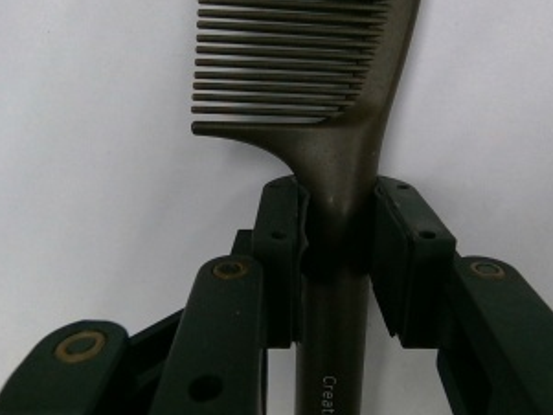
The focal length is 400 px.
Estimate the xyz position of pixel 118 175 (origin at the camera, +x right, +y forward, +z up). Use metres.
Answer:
(-0.046, 0.120, 0.009)

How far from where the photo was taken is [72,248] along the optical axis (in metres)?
0.130

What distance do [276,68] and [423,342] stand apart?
0.216ft

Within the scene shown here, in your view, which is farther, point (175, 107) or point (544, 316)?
point (175, 107)

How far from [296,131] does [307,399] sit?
0.216ft

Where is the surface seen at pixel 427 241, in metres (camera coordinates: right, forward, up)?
(0.027, 0.069, -0.006)

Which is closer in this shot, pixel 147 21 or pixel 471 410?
pixel 471 410

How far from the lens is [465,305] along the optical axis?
0.064 metres

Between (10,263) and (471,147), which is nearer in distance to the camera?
(471,147)

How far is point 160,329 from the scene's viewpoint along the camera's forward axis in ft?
0.232

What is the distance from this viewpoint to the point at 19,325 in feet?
0.467

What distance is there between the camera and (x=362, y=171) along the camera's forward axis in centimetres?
8.8

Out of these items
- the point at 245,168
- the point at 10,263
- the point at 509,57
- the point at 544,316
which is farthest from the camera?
the point at 10,263

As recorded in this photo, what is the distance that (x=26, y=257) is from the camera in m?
0.135

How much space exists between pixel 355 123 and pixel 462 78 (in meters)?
0.032

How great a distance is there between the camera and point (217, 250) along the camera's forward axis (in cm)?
12.0

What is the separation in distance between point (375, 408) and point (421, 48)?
10.4cm

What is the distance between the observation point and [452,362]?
70mm

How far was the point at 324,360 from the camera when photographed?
0.096m

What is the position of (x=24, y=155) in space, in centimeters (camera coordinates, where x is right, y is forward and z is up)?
(-7.5, 12.5, 1.6)

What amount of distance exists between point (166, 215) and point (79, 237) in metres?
0.030

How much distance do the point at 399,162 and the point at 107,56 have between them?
0.084 m

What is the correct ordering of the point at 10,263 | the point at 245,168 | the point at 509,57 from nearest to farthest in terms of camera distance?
the point at 509,57 → the point at 245,168 → the point at 10,263
